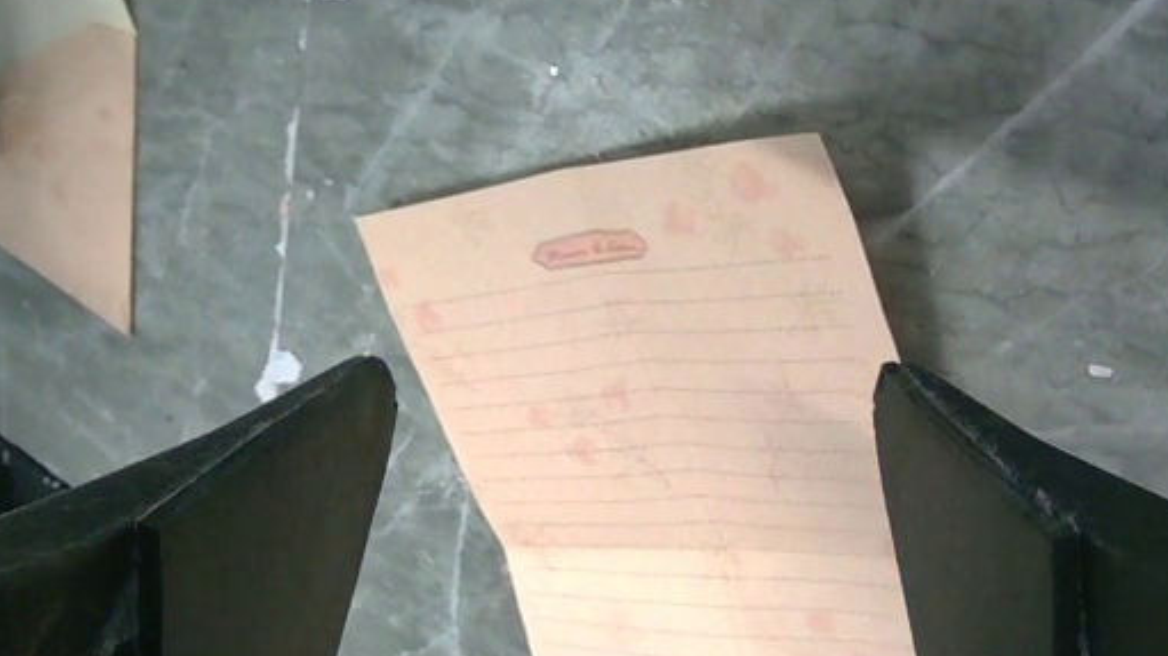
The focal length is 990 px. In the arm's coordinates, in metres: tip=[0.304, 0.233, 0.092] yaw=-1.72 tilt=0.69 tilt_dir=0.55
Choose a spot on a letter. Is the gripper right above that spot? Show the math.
Letter: at (670, 467)
Going straight down, the gripper lands at: (800, 243)
Offset right in the picture ≈ -0.036 m
Offset up in the picture ≈ -0.070 m
Picture right, in the arm's axes = (cos(yaw), sin(yaw)) = (cos(-1.72), sin(-1.72)) = (-0.149, -0.989)
Picture up, in the arm's axes = (-sin(yaw), cos(yaw)) = (0.989, -0.149)
Move = offset right · picture right + offset up · picture up = -0.036 · (-0.149, -0.989) + (-0.070) · (0.989, -0.149) = (-0.064, 0.046) m
New position = tip + move = (0.304, 0.233) + (-0.064, 0.046) = (0.240, 0.279) m
Distance to move = √((-0.064)² + 0.046²) = 0.079 m
Lined up (within 0.02 m)? 0.079 ≥ 0.02, so no
